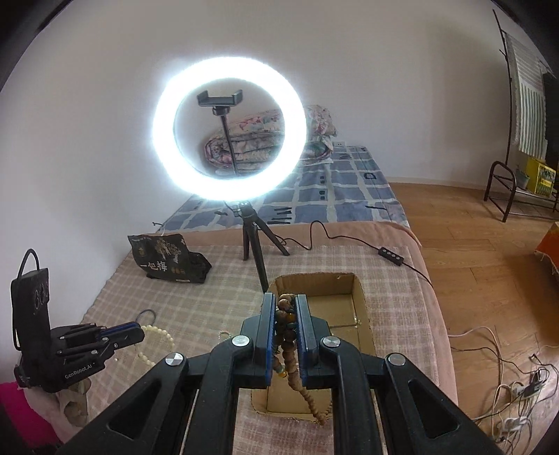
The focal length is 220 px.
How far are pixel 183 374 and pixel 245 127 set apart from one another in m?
1.189

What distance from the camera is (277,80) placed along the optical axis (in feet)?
0.788

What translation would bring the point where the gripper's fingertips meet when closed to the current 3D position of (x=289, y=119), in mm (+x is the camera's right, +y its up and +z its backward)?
(10, 223, -156)

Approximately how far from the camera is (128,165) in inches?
25.93

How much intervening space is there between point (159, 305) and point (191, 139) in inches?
38.19

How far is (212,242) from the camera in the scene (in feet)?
2.176

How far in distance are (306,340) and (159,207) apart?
3.280 ft

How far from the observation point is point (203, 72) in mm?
222

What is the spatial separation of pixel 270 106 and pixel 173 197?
3.145 feet

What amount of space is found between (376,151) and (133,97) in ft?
5.236

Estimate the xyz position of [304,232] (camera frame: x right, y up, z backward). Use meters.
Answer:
(0.065, 0.031, -0.623)

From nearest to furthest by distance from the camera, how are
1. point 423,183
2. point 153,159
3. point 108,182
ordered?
point 108,182
point 153,159
point 423,183

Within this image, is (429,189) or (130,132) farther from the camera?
(429,189)

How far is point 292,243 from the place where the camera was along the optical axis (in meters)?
0.593

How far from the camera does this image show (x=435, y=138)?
1.208 metres

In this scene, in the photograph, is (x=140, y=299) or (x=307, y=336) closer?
(x=307, y=336)

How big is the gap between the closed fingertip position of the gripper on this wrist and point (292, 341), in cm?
2.8

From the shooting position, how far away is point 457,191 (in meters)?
1.307

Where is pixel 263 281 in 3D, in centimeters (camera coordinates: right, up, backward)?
(-4.1, -8.5, -47.6)

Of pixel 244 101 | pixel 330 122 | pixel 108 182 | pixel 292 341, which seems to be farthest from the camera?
pixel 244 101

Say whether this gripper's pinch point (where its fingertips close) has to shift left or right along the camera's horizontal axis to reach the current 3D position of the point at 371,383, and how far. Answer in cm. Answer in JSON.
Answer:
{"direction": "right", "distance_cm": 3.1}

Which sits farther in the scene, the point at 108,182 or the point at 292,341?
the point at 108,182

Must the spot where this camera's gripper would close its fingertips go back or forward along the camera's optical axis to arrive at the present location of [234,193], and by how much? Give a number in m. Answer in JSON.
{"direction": "forward", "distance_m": 0.254}

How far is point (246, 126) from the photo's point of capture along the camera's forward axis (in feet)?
3.368

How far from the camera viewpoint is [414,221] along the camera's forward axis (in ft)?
3.626

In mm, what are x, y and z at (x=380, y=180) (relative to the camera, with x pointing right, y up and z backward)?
(455, 291, -890)

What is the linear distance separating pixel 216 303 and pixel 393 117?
5.311 feet
